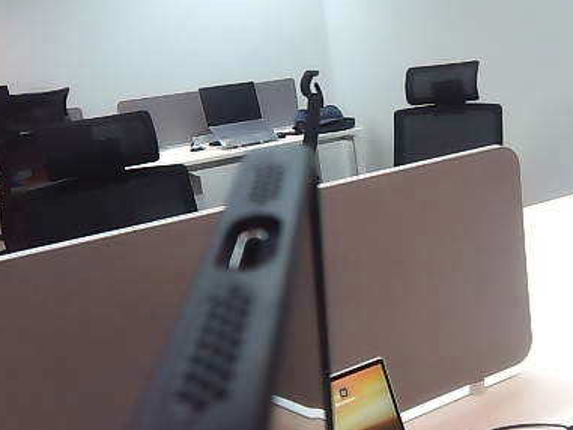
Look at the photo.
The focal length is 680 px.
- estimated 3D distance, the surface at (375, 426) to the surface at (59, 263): 0.36 m
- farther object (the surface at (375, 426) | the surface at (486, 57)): the surface at (486, 57)
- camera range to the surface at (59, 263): 0.72 m
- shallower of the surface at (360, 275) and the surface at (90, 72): the surface at (360, 275)
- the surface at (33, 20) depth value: 4.81 m
